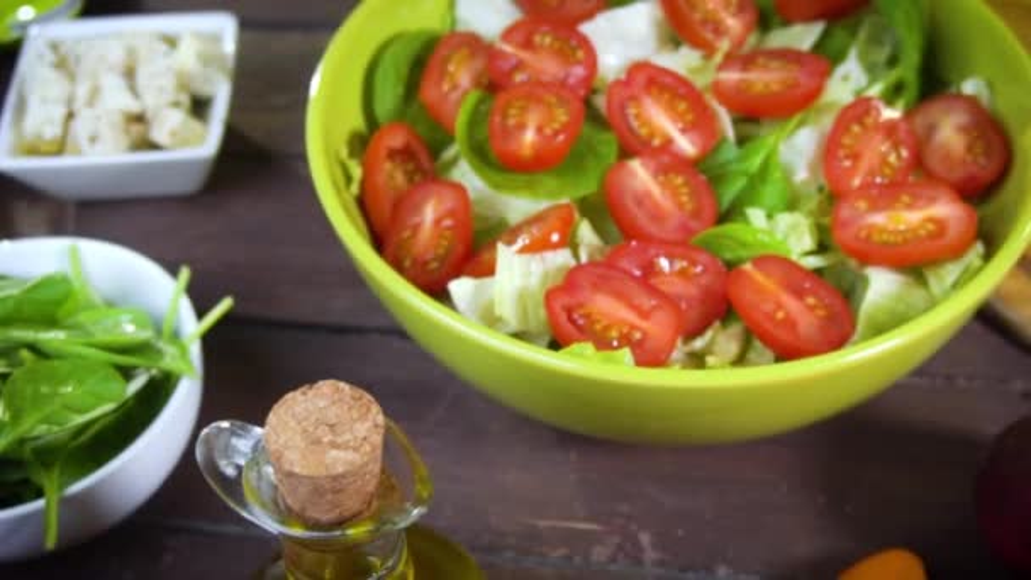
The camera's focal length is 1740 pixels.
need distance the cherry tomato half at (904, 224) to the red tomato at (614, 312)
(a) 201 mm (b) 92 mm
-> b
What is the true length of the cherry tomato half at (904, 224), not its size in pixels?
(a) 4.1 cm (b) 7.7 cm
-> a
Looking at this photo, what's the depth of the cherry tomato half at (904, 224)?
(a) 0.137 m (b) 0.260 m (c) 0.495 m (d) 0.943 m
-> c
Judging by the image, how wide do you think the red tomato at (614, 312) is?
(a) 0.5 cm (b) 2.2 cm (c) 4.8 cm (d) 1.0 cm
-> b
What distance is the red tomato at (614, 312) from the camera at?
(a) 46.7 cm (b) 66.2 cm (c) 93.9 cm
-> a
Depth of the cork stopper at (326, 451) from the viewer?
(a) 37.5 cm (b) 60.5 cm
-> a
